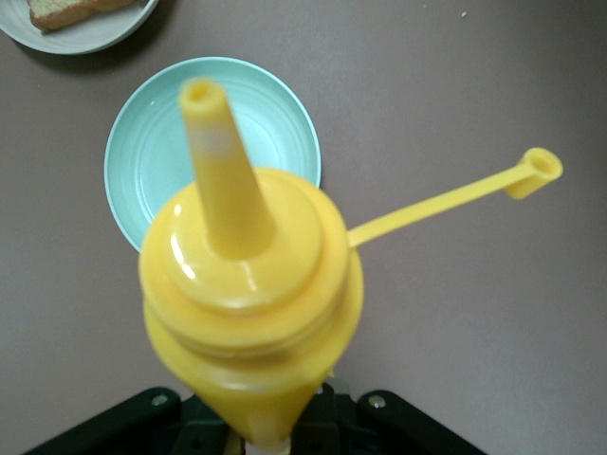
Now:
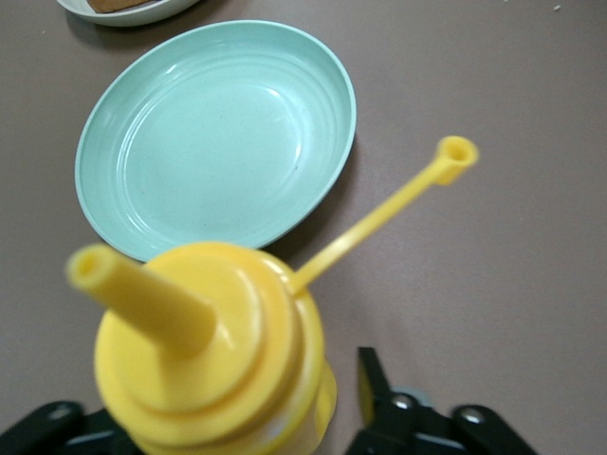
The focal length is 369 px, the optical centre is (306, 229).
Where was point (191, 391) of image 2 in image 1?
moved
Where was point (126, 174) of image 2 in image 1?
[151, 206]
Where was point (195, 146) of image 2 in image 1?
hidden
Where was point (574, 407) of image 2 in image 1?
[458, 310]
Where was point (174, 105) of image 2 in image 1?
[166, 137]
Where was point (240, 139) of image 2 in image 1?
hidden
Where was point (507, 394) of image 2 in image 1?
[425, 310]
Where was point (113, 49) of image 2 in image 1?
[80, 74]
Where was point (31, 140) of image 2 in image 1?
[48, 179]
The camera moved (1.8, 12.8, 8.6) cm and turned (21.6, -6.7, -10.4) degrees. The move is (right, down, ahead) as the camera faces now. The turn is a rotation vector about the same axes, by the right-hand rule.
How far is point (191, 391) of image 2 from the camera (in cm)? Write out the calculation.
Same point in image 1: it moved, so can't triangulate
Depth by eye ≈ 7.6 cm
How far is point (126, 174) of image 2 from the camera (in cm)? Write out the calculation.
Same point in image 1: (151, 206)
Lens distortion: small
Corrected for the turn = (151, 206) rotated by (-21.6, 6.7, 10.4) degrees = (189, 322)
Parallax in y = 322 − 174 = 148 px
Pixels from centre = 322 − 229 = 93 px
Depth = (focal length × move down − pixels from centre × move ahead) ÷ parallax = (369 × 12.8 − 93 × 8.6) ÷ 148 = (4723.2 − 799.8) ÷ 148 = 3923.4 ÷ 148 = 26.5 cm
